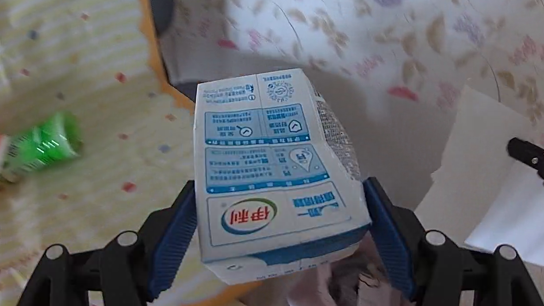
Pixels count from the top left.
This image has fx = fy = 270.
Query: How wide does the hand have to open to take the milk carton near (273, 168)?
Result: Somewhere near 69 millimeters.
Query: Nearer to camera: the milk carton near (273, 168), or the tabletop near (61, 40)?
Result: The nearer one is the milk carton.
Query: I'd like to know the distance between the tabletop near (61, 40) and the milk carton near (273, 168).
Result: roughly 451 millimeters
